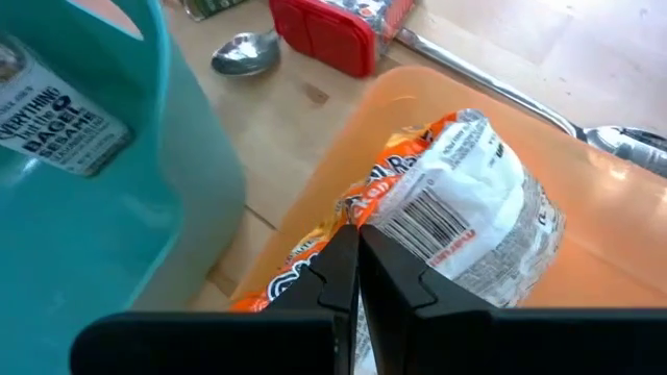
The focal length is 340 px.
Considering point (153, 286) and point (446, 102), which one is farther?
point (446, 102)

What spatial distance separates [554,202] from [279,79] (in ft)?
0.586

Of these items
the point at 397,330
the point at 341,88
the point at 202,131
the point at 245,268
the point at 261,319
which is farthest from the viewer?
the point at 341,88

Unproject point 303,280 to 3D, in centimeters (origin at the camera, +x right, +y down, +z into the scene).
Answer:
(-0.6, 1.9, 6.9)

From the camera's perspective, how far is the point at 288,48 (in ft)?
0.749

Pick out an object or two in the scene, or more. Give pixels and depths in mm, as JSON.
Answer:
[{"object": "orange snack packet", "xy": [448, 203], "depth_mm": 110}]

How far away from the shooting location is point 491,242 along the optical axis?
0.114m

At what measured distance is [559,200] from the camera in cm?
18.3

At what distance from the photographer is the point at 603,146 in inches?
6.81

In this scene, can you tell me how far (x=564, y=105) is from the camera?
0.196 meters

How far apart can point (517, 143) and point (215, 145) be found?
0.164m

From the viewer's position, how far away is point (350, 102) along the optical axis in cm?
21.3

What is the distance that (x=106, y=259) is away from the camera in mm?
197

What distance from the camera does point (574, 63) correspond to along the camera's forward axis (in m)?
0.203

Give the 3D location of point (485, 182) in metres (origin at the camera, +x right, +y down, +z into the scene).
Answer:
(0.051, -0.001, 0.112)

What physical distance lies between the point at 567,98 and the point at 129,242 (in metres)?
0.271

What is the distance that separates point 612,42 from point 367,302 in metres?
0.230

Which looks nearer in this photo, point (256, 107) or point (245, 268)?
point (245, 268)
